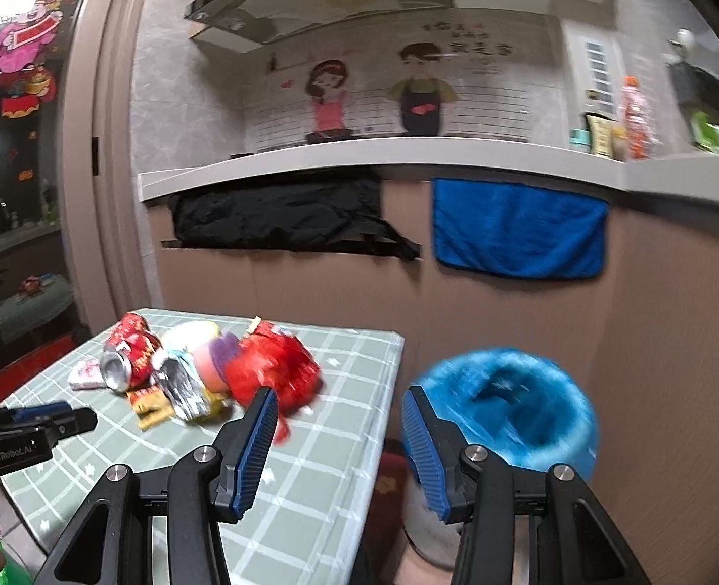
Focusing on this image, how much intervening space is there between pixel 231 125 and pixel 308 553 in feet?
5.04

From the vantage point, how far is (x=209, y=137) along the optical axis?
111.3 centimetres

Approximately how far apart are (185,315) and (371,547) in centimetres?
69.0

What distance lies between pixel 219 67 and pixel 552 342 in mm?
1603

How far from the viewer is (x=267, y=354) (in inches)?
12.68

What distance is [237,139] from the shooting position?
127.1 cm

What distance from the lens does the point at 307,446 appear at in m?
0.28

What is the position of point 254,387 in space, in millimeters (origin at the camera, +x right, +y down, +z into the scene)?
(-108, 98, 299)

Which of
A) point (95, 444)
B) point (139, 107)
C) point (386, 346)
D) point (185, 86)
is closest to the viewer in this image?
point (95, 444)

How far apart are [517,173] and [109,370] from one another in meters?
0.73

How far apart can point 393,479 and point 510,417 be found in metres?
0.50

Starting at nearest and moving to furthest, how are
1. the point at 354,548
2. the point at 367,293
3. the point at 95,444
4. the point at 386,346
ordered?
the point at 354,548, the point at 95,444, the point at 386,346, the point at 367,293

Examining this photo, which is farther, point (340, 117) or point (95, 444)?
point (340, 117)

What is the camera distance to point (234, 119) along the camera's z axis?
122.3 centimetres

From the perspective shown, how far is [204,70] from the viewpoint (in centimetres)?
97.0

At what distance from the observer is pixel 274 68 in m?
1.13

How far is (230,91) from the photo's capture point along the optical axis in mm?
1146

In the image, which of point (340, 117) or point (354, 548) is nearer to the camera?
point (354, 548)

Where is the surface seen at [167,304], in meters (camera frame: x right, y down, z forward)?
(-0.722, 0.035, 1.011)

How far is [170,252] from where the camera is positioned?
0.91 metres

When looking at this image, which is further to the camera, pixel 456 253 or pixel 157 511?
pixel 456 253

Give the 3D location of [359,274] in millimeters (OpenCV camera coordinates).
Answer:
(1, -39, 675)

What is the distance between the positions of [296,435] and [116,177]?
3.370 feet
